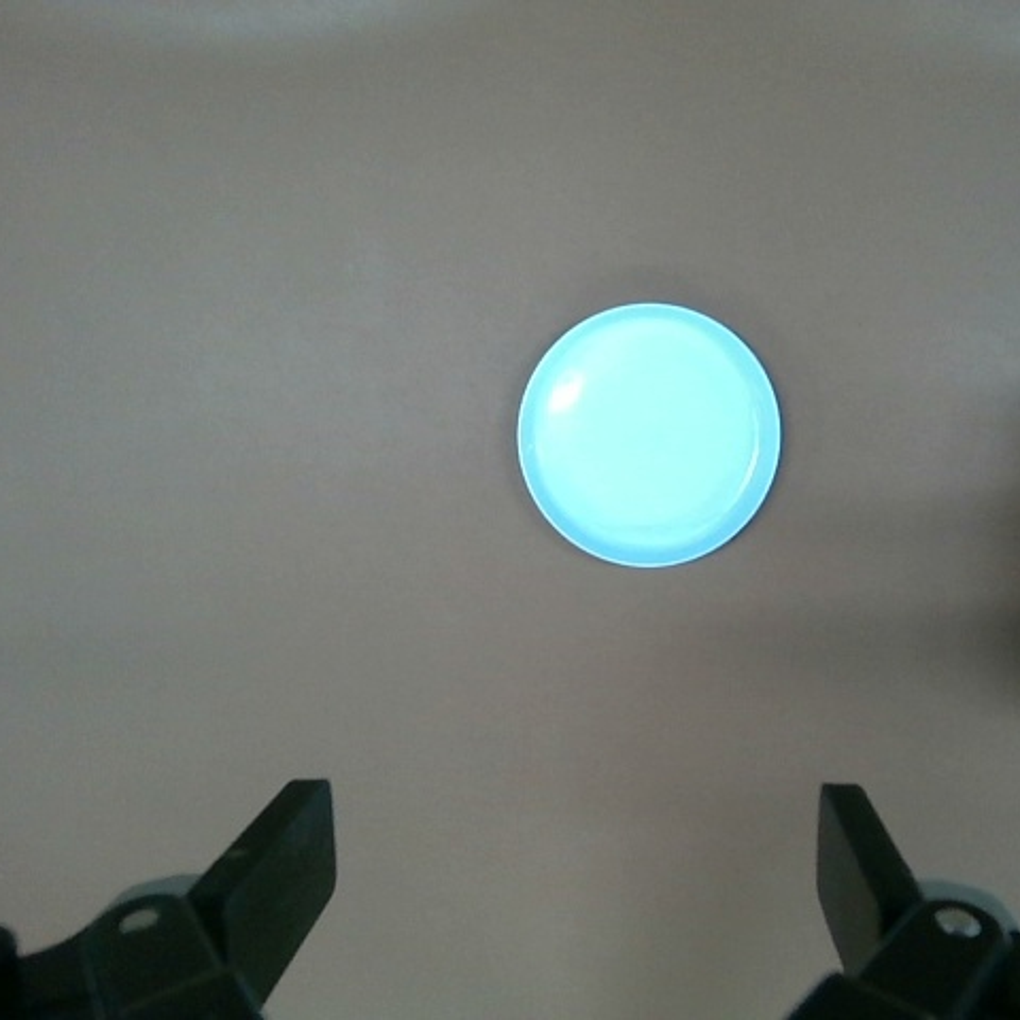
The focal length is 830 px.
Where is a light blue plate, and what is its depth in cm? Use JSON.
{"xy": [651, 419], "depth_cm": 59.3}
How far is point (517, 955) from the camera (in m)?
0.642
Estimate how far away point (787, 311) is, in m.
0.588
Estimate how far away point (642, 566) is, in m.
0.609
